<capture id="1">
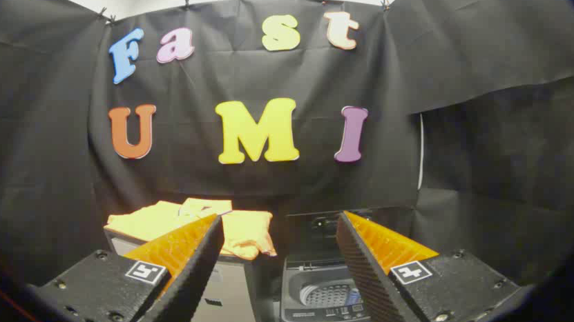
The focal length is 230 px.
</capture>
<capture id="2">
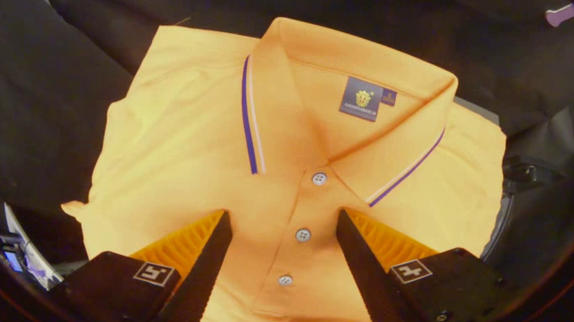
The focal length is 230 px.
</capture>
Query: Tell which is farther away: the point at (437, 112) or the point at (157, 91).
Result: the point at (157, 91)
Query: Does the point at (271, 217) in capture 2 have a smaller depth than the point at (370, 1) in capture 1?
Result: yes
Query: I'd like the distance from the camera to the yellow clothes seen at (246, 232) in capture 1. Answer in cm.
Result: 50.9cm
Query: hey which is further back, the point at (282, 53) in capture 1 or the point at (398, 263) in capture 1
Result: the point at (282, 53) in capture 1
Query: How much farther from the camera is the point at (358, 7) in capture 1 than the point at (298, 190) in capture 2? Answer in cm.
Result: 81.9cm
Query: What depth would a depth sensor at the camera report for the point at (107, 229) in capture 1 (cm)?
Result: 42.5cm
